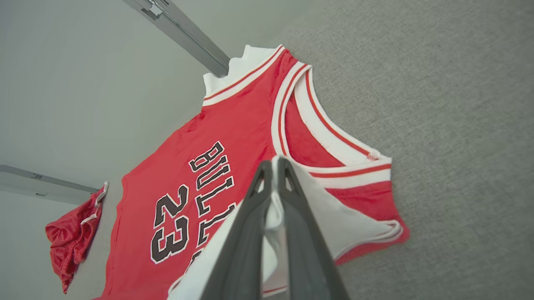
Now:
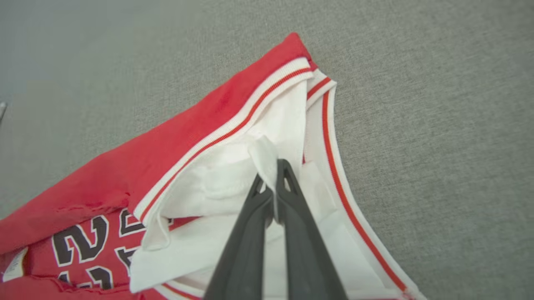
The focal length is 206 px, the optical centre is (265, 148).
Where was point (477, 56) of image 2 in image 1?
[491, 67]
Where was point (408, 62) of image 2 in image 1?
[426, 87]
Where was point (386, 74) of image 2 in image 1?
[409, 101]
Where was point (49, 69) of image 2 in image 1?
[143, 150]
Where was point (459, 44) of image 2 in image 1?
[470, 61]
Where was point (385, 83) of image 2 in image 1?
[410, 109]
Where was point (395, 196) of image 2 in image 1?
[446, 205]
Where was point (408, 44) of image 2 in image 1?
[422, 73]
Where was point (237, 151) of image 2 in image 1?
hidden
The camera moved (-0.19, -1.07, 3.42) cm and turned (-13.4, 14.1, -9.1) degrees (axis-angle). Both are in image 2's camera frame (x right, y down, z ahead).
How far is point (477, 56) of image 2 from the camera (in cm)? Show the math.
Match in image 1: (491, 67)
Lens distortion: too large to triangulate
Depth ≈ 12.3 cm
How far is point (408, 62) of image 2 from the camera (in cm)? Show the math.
Match in image 1: (426, 87)
Lens distortion: small
Without the rotation = (426, 87) rotated by (13.4, -14.1, 9.1) degrees = (375, 66)
Parallax in x = 375 - 408 = -33 px
Pixels from centre = 375 - 265 = 110 px
Depth = (focal length * move right - pixels from centre * move ahead) / parallax = (206 * (-0.19) - 110 * 3.42) / (-33) = (-39.14 - 376.2) / (-33) = -415.34 / (-33) = 12.6 cm
